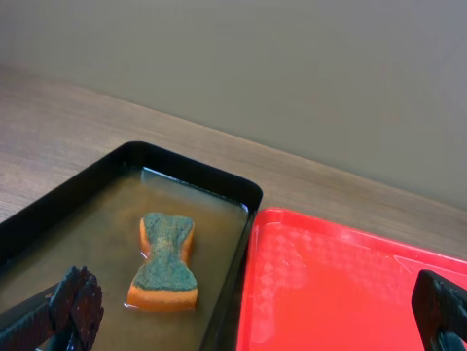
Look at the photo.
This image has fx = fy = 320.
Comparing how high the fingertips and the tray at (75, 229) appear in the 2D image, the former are lower.
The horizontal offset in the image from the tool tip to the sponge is 0.07 meters to the left.
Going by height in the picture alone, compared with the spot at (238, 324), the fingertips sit higher.
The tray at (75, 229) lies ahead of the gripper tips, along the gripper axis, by 0.18 meters.
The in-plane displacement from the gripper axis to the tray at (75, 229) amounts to 0.18 meters to the left and 0.11 meters down.
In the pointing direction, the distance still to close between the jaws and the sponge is 0.12 meters.
